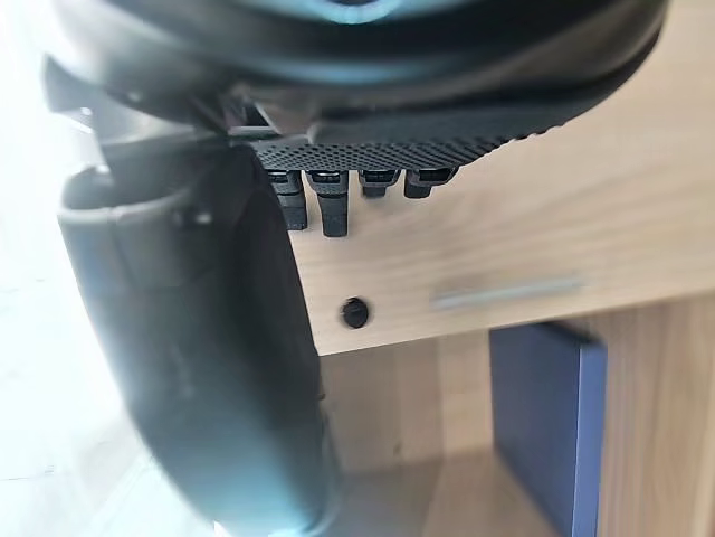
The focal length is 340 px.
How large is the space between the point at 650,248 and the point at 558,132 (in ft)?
0.353

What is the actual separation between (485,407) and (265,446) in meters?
0.656

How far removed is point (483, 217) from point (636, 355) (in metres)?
0.295

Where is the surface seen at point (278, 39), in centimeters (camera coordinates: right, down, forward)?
(-1.0, -2.8, 4.1)

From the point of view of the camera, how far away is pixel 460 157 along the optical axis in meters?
0.078

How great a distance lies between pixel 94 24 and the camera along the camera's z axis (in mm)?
39

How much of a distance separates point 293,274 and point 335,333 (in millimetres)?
162

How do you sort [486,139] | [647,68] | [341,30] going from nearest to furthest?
1. [341,30]
2. [486,139]
3. [647,68]

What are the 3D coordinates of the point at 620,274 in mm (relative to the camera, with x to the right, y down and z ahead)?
(180, 2, 235)

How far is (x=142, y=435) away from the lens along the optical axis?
60mm

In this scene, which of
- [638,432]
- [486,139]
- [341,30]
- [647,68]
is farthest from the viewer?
[638,432]

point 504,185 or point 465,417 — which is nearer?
point 504,185

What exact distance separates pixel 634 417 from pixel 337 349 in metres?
0.374

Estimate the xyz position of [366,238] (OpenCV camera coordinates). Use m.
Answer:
(0.002, -0.021, 0.216)

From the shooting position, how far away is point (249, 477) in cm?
6.8

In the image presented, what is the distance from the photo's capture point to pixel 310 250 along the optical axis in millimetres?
214

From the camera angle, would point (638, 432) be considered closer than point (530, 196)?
No

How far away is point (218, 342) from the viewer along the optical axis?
5.5cm

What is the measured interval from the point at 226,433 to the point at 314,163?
59mm

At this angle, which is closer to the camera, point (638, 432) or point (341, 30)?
point (341, 30)

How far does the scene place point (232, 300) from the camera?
0.054 meters

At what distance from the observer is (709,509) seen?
0.980ft

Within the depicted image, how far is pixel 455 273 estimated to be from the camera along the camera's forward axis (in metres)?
0.225
